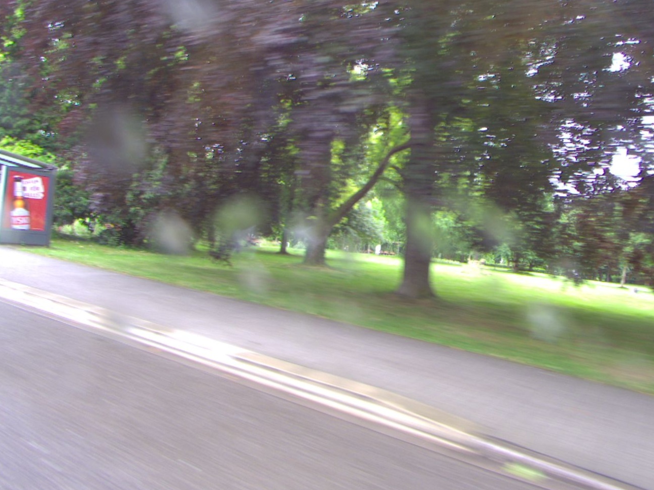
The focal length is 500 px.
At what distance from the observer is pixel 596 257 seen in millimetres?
16903

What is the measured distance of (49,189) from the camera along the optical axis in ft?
56.4

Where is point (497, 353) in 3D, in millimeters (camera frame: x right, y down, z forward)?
(2580, 1577, 7326)

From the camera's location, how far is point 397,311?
34.1ft

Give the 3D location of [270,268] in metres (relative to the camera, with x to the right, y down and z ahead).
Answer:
(-2.29, 0.95, 21.01)

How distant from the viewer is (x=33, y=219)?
16.9m

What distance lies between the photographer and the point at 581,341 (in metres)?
8.93

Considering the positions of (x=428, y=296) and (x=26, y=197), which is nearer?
(x=428, y=296)

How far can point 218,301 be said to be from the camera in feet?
31.8

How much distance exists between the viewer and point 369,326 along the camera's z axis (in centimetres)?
862

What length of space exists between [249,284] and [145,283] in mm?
2960

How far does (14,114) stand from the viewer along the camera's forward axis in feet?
67.9

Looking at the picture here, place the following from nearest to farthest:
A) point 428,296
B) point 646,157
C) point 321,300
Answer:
point 646,157
point 321,300
point 428,296

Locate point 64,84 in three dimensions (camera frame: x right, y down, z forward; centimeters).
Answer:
(-454, -269, 920)

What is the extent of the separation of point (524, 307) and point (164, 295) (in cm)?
1082

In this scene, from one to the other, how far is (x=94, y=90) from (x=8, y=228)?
346 inches

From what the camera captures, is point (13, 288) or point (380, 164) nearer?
point (13, 288)

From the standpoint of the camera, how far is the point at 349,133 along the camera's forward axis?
6043mm

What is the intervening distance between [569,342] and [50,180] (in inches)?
641

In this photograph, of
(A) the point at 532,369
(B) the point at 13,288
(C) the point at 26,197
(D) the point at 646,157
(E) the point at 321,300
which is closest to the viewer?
(D) the point at 646,157

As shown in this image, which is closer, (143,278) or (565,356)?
(565,356)

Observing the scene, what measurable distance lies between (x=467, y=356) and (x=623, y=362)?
265cm

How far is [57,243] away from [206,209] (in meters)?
7.93
